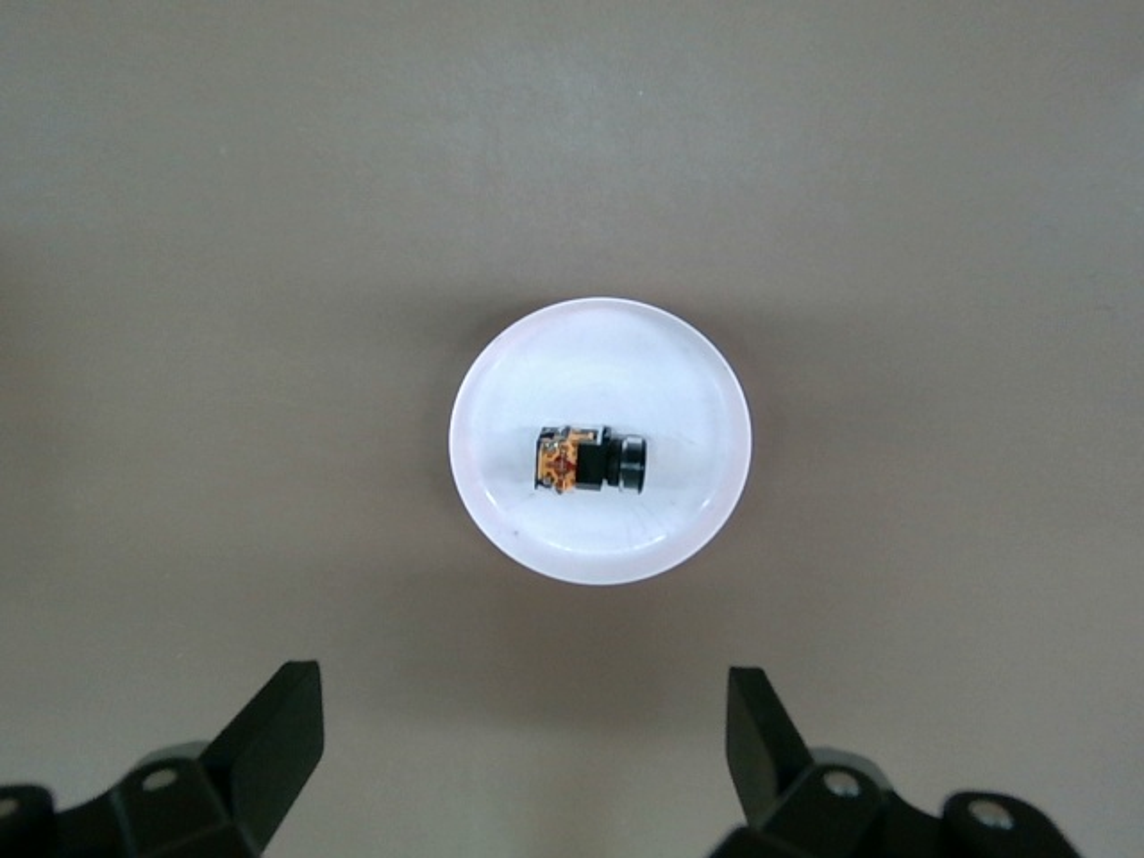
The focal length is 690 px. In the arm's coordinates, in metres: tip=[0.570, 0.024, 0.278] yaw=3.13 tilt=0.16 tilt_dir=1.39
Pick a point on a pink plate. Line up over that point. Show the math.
Pink plate: at (689, 369)
Spot straight below the gripper: (566, 408)
Error right in the image ≈ 0.075 m
Error up in the image ≈ 0.025 m
Image right, in the arm's axes = (cos(yaw), sin(yaw)) = (cos(3.13), sin(3.13)) = (-1.000, 0.012)
Image up, in the arm's axes = (-sin(yaw), cos(yaw)) = (-0.012, -1.000)
Move = error right × image right + error up × image up = 0.075 × (-1.000, 0.012) + 0.025 × (-0.012, -1.000) = (-0.075, -0.024) m
New position = tip + move = (0.570, 0.024) + (-0.075, -0.024) = (0.495, 0.000) m
Distance to move = √((-0.075)² + (-0.024)²) = 0.079 m
Lined up before the move (within 0.02 m)? 0.079 ≥ 0.02, so no
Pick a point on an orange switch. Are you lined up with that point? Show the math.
Orange switch: at (585, 462)
Spot straight below the gripper: (566, 408)
Error right in the image ≈ 0.012 m
Error up in the image ≈ -0.026 m
Image right, in the arm's axes = (cos(yaw), sin(yaw)) = (cos(3.13), sin(3.13)) = (-1.000, 0.012)
Image up, in the arm's axes = (-sin(yaw), cos(yaw)) = (-0.012, -1.000)
Move = error right × image right + error up × image up = 0.012 × (-1.000, 0.012) + (-0.026) × (-0.012, -1.000) = (-0.012, 0.026) m
New position = tip + move = (0.570, 0.024) + (-0.012, 0.026) = (0.558, 0.050) m
Distance to move = √((-0.012)² + 0.026²) = 0.029 m
Lined up (within 0.02 m)? 0.029 ≥ 0.02, so no
